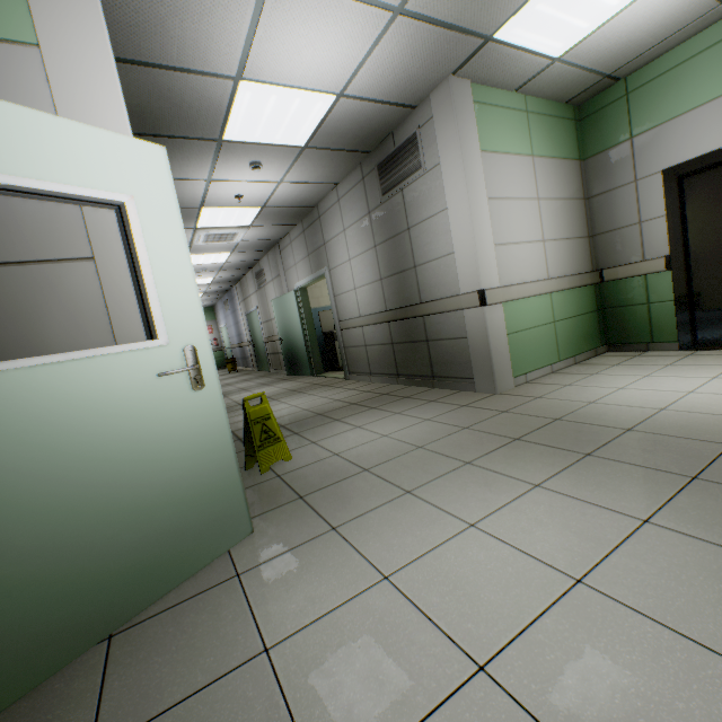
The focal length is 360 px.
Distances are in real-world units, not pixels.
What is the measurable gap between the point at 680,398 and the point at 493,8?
342 cm

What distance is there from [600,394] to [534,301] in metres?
1.44

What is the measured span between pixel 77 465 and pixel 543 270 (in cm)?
471

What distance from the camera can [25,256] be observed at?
1688 millimetres

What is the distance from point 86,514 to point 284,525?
0.97 m

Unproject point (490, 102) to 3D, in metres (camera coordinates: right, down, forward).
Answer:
(1.41, -2.83, 3.94)

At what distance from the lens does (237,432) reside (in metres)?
4.43

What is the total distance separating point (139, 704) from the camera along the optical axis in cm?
113

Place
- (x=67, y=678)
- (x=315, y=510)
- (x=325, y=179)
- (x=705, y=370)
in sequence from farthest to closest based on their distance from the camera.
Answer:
1. (x=325, y=179)
2. (x=705, y=370)
3. (x=315, y=510)
4. (x=67, y=678)

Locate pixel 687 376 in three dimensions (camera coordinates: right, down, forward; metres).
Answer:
(3.02, 0.14, 3.34)

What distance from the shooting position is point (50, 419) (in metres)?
1.32

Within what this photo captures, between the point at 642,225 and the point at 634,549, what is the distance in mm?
4559

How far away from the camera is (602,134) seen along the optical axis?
457 centimetres

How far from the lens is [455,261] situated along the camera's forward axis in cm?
408

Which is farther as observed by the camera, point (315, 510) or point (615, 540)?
point (315, 510)

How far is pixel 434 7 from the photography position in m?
2.76

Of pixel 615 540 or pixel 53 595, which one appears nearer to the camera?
pixel 53 595

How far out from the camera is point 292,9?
8.37 ft

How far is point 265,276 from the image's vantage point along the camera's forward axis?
10.2m

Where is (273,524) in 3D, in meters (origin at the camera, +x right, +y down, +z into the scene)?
(-0.50, 0.94, 2.08)

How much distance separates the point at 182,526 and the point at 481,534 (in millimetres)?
1371

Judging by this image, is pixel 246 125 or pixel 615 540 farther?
pixel 246 125

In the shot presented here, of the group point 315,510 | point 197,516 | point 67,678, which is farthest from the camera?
point 315,510
